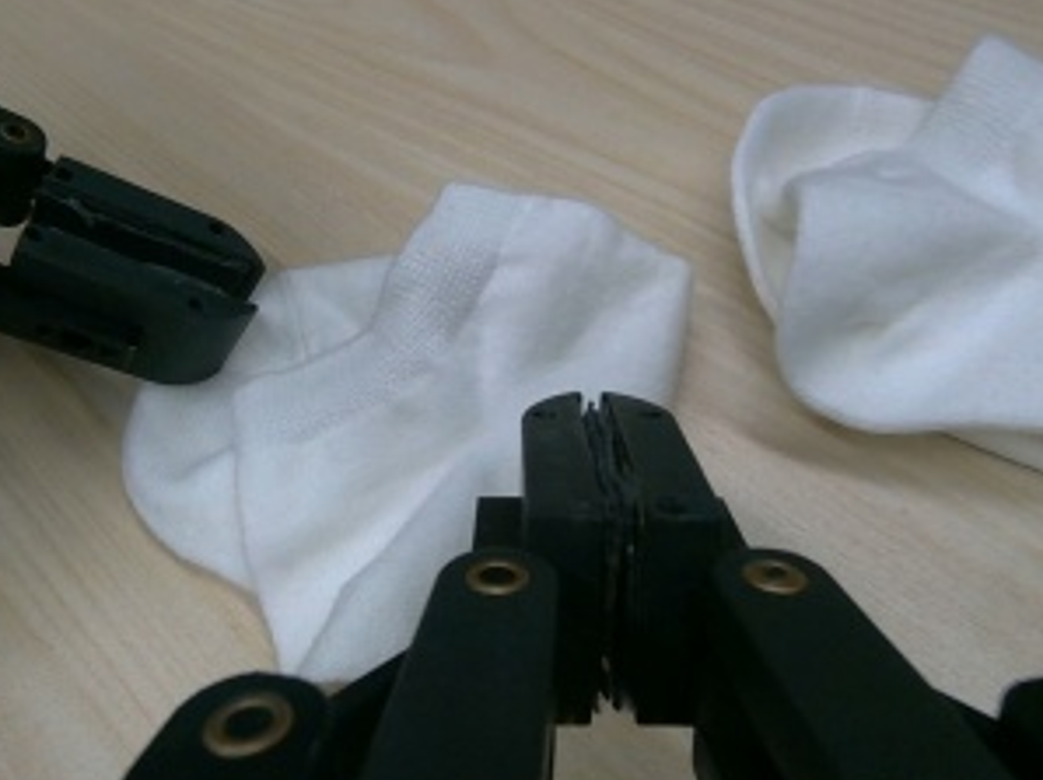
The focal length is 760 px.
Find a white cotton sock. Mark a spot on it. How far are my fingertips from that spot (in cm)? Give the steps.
Where the fingertips would meet: pixel (583, 453), depth ~ 11.2 cm
White cotton sock: pixel (309, 466), depth ~ 13.0 cm
Forward = object depth - fingertip depth = 13.0 - 11.2 = 1.8 cm
Right of the fingertips ~ -4.5 cm
Down from the fingertips ~ 0.3 cm
Straight-line distance = sqrt(forward**2 + right**2 + down**2) = sqrt(1.8**2 + (-4.5)**2 + 0.3**2) = 4.9 cm
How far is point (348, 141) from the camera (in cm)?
19.5
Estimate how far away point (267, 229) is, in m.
0.183
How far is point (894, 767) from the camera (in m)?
0.047
